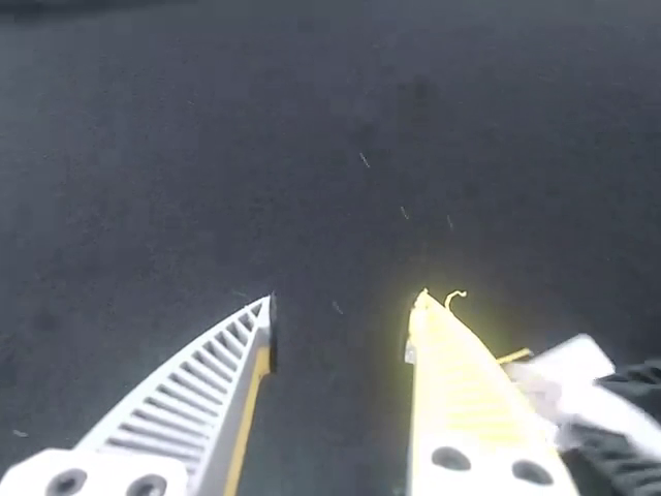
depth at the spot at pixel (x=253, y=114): 312 millimetres
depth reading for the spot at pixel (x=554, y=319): 218 millimetres
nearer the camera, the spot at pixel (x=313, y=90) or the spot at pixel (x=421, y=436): the spot at pixel (x=421, y=436)
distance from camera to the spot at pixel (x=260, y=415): 201 millimetres
